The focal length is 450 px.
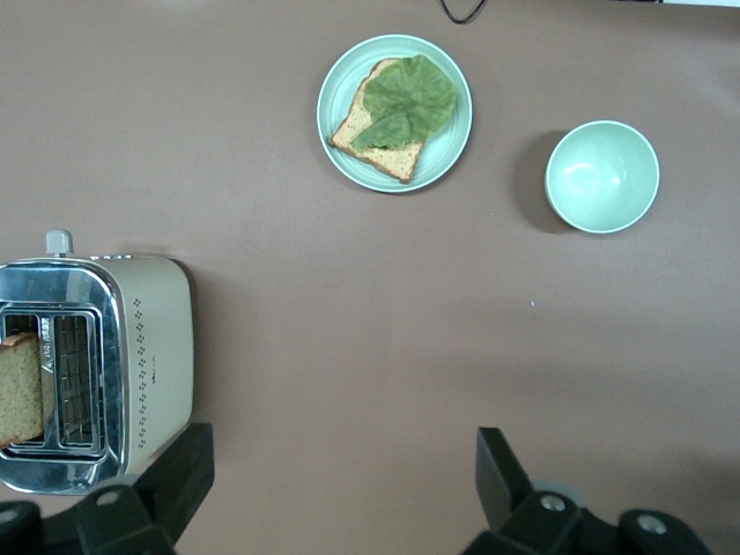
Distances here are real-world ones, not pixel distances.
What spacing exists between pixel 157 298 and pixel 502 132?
48.1cm

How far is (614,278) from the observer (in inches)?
23.60

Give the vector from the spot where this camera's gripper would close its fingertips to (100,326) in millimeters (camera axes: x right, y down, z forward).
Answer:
(-267, -17, 287)

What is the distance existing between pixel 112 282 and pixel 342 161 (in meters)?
0.308

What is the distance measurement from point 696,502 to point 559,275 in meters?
0.373

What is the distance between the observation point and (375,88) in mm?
563

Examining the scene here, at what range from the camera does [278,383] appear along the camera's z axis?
0.631 meters

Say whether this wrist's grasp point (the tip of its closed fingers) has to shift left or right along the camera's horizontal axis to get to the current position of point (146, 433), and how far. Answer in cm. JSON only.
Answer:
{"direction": "left", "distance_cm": 24.6}

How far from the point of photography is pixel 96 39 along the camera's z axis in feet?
1.976

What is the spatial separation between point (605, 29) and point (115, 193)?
691 mm

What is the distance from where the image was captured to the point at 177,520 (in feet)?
0.410

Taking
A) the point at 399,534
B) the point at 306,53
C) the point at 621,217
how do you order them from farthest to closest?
1. the point at 399,534
2. the point at 306,53
3. the point at 621,217

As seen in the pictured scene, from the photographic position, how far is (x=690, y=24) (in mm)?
570

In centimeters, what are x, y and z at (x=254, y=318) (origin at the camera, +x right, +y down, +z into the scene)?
(-16.5, 5.0, 62.4)

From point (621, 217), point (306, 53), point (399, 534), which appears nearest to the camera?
point (621, 217)

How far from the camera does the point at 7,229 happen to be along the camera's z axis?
2.061 ft

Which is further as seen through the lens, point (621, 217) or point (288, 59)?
point (288, 59)

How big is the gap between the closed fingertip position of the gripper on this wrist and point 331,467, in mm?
517

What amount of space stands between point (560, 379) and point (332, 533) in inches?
15.44

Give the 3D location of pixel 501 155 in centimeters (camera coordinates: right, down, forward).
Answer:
(16.9, -16.8, 59.3)

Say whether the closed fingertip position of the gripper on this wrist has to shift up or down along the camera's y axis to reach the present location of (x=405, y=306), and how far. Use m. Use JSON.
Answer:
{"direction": "up", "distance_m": 0.029}

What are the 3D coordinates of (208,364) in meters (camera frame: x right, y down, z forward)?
(-0.233, 0.116, 0.632)

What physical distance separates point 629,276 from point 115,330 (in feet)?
2.056

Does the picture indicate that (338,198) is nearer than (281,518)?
Yes

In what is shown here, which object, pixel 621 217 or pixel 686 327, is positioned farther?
pixel 686 327

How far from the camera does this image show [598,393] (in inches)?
24.12

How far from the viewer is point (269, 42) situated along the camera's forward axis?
593 millimetres
